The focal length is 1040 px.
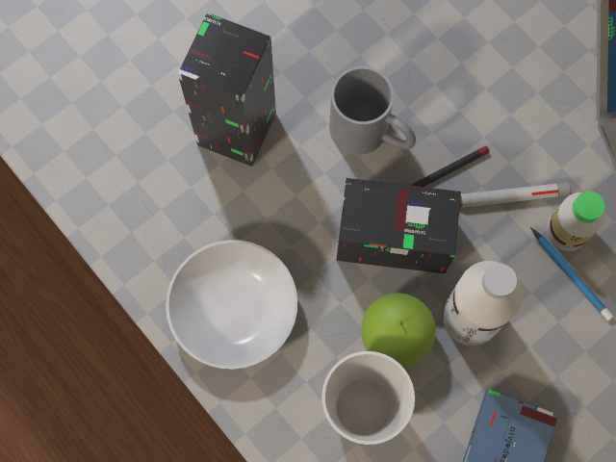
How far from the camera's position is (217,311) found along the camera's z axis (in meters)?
1.11

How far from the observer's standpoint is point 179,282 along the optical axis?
3.602 feet

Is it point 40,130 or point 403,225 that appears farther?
point 40,130

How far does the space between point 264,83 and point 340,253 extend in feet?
0.65

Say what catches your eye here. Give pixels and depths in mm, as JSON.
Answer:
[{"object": "bottle", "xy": [576, 220], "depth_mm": 1064}]

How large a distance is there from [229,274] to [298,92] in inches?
8.96

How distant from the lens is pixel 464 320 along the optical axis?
3.351 ft

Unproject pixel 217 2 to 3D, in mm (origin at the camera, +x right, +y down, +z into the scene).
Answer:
(-107, -268, 1218)

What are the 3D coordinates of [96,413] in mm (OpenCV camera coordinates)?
(-360, 311, 1769)

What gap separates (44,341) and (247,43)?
0.98m

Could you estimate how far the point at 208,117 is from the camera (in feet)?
3.50

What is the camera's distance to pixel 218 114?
104.3 cm

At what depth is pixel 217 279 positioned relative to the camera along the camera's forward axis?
1.12 meters

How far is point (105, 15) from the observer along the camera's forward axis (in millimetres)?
1213

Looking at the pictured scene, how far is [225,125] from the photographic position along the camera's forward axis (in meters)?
1.07

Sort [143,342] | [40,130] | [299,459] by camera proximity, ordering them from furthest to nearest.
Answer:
[143,342], [40,130], [299,459]

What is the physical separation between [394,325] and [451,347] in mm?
98
